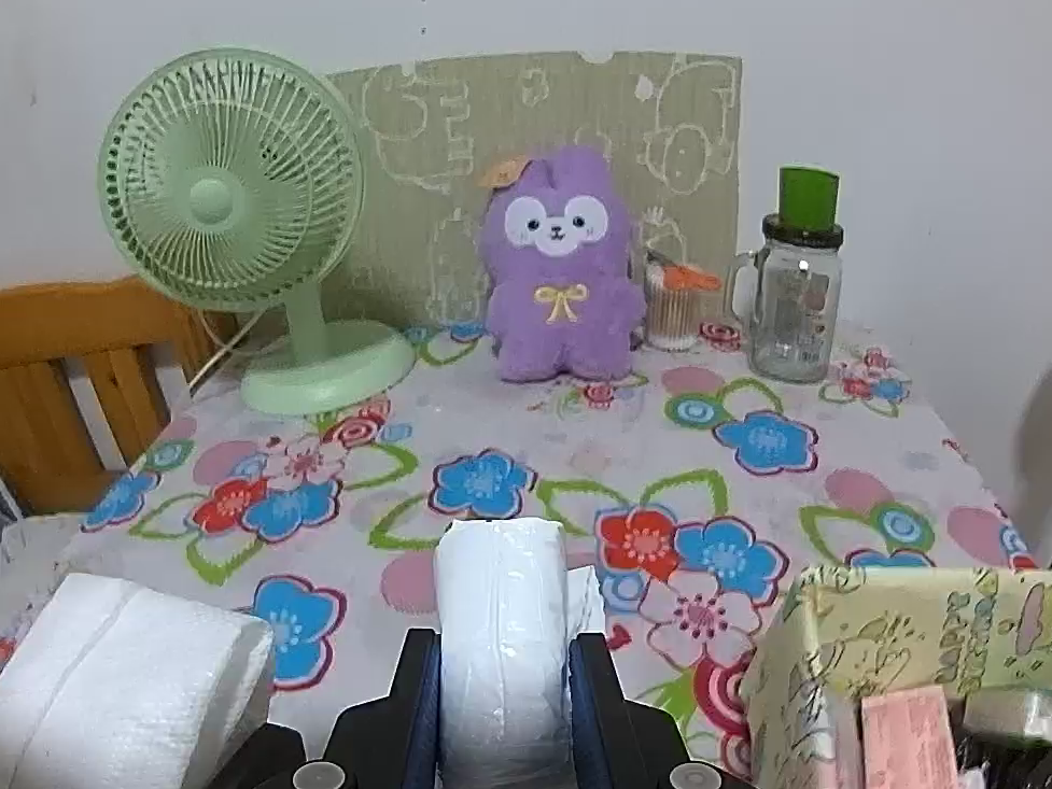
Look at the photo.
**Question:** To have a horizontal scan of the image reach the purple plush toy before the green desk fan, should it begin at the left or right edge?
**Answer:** right

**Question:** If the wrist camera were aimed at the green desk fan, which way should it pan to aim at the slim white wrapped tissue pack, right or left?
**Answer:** right

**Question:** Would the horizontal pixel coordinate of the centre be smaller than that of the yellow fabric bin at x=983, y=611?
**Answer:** yes

